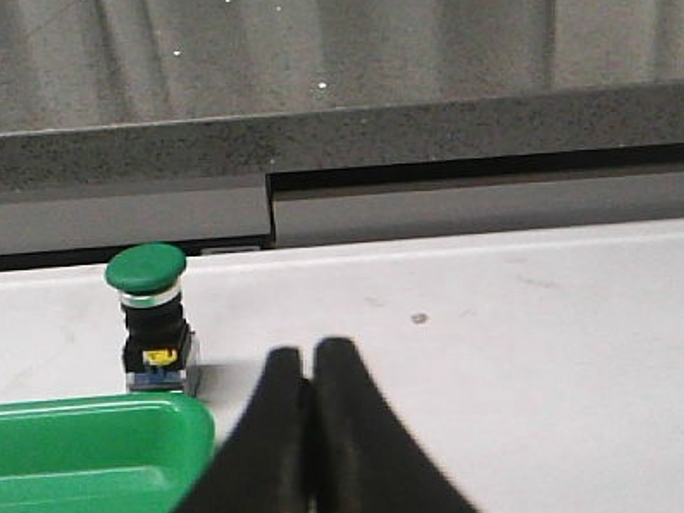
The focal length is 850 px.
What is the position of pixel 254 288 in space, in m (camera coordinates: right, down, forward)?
(-0.054, 0.019, 0.523)

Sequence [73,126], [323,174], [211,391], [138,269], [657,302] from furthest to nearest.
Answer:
[323,174]
[73,126]
[657,302]
[211,391]
[138,269]

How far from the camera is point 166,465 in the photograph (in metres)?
0.39

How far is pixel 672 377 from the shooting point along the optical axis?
426 mm

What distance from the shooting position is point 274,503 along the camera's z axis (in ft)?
0.25

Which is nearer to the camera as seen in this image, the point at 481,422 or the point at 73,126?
the point at 481,422

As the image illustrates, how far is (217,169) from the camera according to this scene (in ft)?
1.72

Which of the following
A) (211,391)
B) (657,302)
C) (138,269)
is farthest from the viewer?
(657,302)

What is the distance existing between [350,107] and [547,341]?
0.581 feet

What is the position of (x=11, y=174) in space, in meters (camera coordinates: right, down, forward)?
(-0.206, -0.051, 0.520)

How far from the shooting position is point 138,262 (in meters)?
0.40

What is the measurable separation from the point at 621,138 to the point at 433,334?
0.17m

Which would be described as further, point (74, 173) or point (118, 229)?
point (118, 229)

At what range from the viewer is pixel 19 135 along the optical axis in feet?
1.67

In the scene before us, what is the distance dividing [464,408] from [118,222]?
10.38 inches

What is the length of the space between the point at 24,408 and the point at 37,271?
18.7 centimetres

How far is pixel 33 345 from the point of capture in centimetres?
48.4

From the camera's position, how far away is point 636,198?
1.832 feet

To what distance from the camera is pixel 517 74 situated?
541 mm

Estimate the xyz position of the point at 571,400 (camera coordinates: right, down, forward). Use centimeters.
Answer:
(10.7, 6.7, 41.6)

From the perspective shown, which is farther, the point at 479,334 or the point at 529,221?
the point at 529,221

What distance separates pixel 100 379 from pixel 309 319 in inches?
4.66

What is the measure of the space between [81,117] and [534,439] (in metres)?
0.33
